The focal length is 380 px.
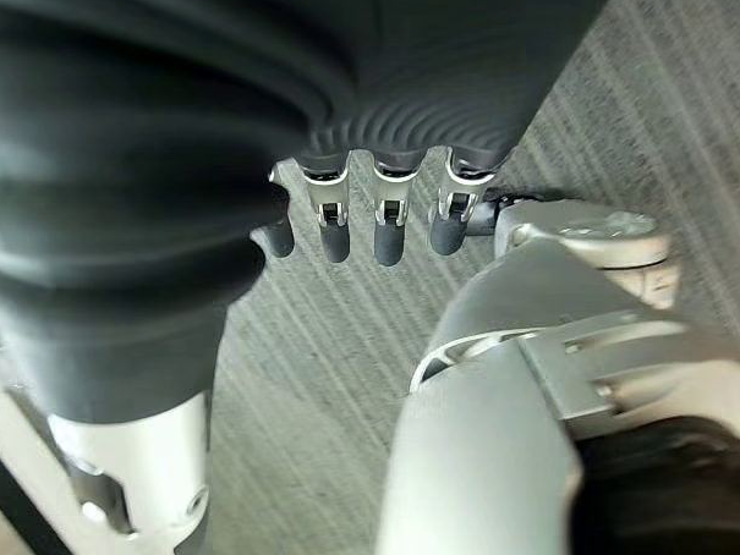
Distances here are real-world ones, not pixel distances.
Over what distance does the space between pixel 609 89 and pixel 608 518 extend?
574 millimetres

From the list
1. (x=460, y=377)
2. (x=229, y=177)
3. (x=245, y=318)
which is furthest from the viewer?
(x=245, y=318)

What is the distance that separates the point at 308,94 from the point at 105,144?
0.033 metres

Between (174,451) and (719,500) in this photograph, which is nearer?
(174,451)

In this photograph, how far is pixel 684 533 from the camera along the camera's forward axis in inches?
3.70

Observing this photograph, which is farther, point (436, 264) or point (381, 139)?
point (436, 264)

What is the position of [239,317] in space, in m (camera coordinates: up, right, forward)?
(-0.090, -0.293, 0.840)

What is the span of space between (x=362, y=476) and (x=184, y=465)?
2.944 feet

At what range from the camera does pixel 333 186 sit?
0.160 meters

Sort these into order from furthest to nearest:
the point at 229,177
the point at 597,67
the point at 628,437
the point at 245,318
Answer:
1. the point at 245,318
2. the point at 597,67
3. the point at 628,437
4. the point at 229,177

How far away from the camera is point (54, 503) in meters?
1.125

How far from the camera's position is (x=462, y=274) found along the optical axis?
65.3 cm

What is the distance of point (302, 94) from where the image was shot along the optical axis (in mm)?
65

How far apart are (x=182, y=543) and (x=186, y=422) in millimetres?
30

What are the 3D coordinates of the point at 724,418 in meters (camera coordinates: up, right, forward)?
(-0.041, 0.103, 0.114)

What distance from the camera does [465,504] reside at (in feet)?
0.360

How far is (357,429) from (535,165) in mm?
613

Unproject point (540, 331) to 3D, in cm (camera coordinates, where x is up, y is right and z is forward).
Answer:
(-2.2, 6.6, 15.4)

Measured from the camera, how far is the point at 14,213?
4.4cm

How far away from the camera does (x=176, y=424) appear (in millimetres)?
66

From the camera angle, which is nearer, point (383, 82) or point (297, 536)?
point (383, 82)

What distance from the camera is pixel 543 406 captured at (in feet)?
0.404

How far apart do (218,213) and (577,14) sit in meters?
0.068
